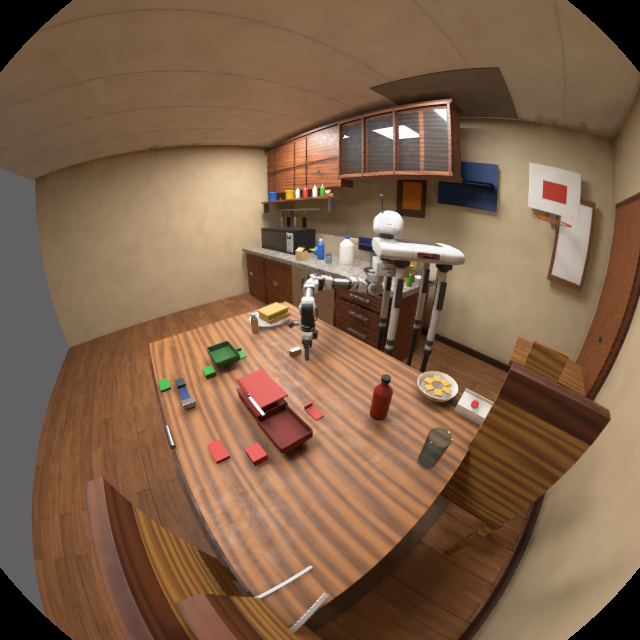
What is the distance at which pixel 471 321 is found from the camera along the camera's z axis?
270.3 centimetres

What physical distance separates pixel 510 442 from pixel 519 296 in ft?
7.953

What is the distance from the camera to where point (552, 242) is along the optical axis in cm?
163.4

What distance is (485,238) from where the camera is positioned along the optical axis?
226.5 centimetres

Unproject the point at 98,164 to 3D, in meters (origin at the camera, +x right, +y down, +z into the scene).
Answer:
(-3.485, -2.447, 2.113)

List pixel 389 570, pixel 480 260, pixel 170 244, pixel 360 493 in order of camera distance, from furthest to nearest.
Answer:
pixel 170 244 > pixel 480 260 > pixel 389 570 > pixel 360 493

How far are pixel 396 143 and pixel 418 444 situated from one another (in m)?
2.657

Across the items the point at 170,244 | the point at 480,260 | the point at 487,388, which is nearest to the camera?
the point at 487,388

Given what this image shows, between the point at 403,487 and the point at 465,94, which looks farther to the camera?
the point at 465,94

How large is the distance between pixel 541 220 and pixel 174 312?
18.429 ft

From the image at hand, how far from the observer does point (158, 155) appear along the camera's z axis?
9.009 feet

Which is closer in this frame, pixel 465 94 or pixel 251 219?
pixel 465 94

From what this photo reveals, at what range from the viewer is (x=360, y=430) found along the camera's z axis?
0.762 meters

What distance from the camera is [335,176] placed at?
284.7 centimetres

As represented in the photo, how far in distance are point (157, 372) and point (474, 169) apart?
3.372 meters

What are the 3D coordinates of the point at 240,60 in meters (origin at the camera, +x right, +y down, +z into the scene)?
(-0.627, -2.047, 1.053)

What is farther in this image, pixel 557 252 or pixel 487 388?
pixel 487 388

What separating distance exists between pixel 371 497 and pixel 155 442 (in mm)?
1927

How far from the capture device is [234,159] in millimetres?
3636

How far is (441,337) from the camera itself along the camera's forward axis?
3.065 meters

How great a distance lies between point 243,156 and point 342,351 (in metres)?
4.374

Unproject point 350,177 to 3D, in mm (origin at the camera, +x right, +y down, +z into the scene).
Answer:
(373, -1743, 2617)

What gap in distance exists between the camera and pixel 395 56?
100.4 centimetres
